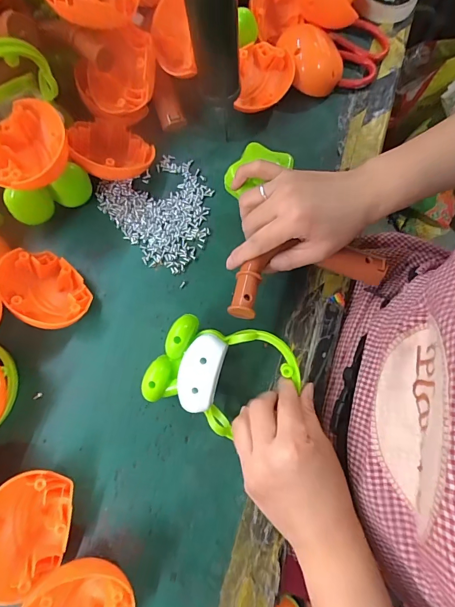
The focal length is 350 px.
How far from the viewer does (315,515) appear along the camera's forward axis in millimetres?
244

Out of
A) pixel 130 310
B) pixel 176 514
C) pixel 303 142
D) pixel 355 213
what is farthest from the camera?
pixel 303 142

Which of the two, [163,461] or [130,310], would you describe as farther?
[130,310]

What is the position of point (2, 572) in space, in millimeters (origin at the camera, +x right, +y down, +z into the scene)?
(-178, 212, 283)

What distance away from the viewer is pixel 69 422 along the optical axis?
34.3 centimetres

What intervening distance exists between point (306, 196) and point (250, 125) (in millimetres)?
189

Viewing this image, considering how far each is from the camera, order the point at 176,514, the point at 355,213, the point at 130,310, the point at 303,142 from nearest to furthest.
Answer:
the point at 355,213 < the point at 176,514 < the point at 130,310 < the point at 303,142

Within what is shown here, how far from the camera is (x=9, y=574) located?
0.285 meters

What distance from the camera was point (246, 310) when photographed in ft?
0.965

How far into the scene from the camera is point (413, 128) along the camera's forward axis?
101.3 cm

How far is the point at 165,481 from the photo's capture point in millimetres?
331

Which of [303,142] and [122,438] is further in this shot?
[303,142]

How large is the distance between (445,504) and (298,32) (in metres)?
0.488

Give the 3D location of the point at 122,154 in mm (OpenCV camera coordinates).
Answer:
(-122, -172, 399)

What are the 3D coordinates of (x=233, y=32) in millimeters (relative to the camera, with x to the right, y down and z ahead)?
(4, -220, 280)

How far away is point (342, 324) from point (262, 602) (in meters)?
0.256

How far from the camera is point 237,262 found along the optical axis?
1.034 ft

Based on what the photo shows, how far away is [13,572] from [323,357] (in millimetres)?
322

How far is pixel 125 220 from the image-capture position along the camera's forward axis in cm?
38.3

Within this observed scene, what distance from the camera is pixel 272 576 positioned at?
308mm
